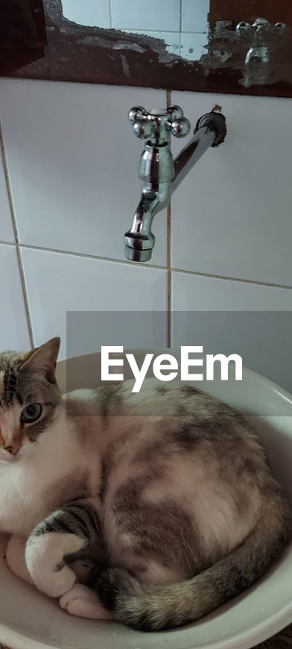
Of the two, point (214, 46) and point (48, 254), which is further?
point (48, 254)

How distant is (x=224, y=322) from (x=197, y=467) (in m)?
0.29

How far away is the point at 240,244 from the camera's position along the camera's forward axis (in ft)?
2.97

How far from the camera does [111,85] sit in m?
0.86

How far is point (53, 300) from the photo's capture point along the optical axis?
1078mm

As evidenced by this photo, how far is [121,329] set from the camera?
1054mm

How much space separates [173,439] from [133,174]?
0.37 meters

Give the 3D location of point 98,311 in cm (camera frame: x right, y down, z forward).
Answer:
(-8, -2, 105)

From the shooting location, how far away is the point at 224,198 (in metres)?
0.88

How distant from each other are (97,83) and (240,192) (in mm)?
231

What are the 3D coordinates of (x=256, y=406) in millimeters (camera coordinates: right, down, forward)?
(141, 104, 840)

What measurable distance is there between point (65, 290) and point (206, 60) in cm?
42

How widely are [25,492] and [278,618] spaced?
1.11ft

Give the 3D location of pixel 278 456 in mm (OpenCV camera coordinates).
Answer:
(162, 161, 803)

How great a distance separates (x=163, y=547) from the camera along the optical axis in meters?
0.70

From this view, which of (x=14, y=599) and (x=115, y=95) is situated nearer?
(x=14, y=599)

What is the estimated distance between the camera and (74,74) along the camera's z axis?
865 mm

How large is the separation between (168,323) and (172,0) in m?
0.44

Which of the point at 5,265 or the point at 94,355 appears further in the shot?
the point at 5,265

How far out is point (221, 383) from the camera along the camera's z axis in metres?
0.87

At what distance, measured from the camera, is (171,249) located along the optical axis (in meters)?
0.95

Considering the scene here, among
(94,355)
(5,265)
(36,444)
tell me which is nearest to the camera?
(36,444)

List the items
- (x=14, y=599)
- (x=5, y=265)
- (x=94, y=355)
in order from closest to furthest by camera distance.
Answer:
(x=14, y=599), (x=94, y=355), (x=5, y=265)
